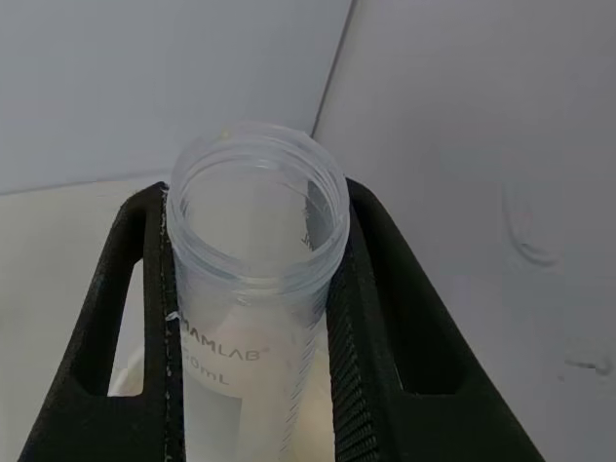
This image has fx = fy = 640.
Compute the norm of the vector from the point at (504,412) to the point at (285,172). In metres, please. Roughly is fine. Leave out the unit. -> 0.07
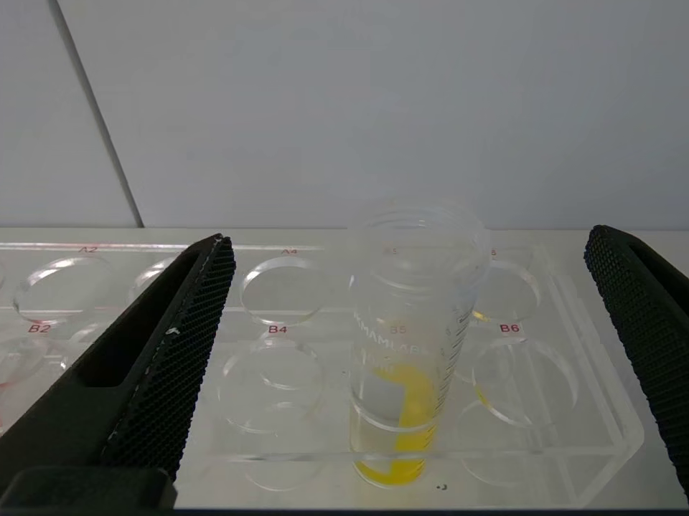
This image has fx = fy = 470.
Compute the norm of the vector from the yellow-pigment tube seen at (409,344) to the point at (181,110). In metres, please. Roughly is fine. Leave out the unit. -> 0.20
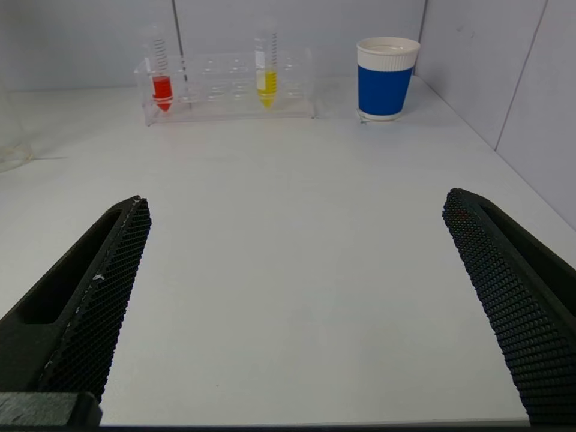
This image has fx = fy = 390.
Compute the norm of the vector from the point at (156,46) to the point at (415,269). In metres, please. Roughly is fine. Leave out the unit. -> 0.41
